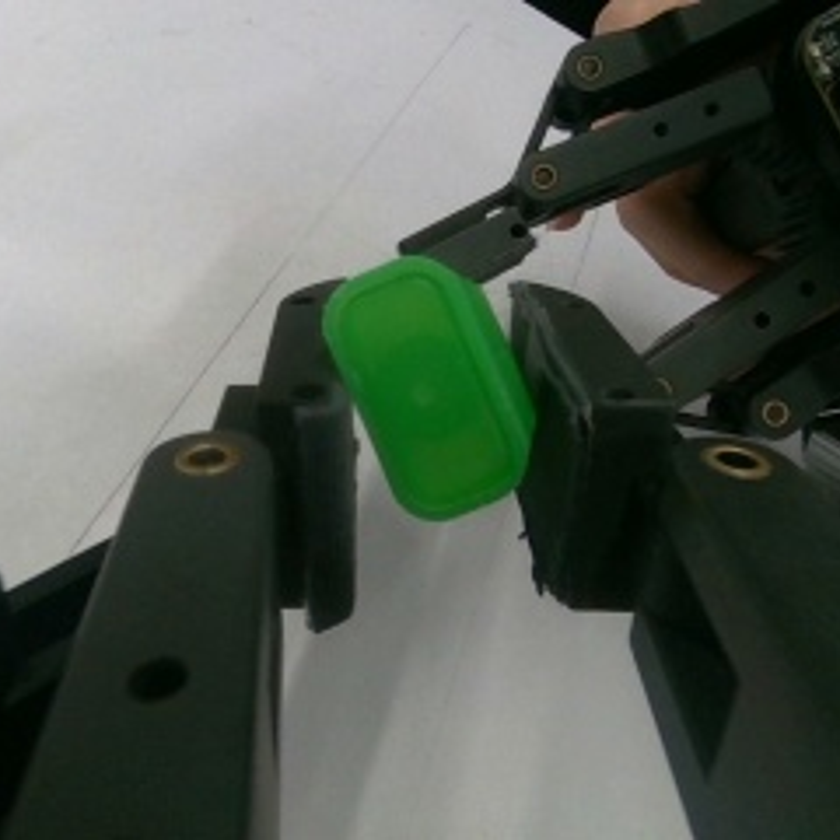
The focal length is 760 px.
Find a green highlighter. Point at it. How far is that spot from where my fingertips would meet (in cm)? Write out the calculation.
Where the fingertips would meet: pixel (411, 387), depth ≈ 10.8 cm
Green highlighter: pixel (421, 355), depth ≈ 9.1 cm
Ahead = object depth − fingertip depth = 9.1 − 10.8 = -1.7 cm
Right of the fingertips ≈ 0.0 cm
Down from the fingertips ≈ -0.3 cm
Distance = √(ahead² + right² + down²) = √((-1.7)² + 0.0² + (-0.3)²) = 1.7 cm
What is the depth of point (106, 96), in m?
0.247
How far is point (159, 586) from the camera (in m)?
0.062
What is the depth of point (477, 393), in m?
0.091
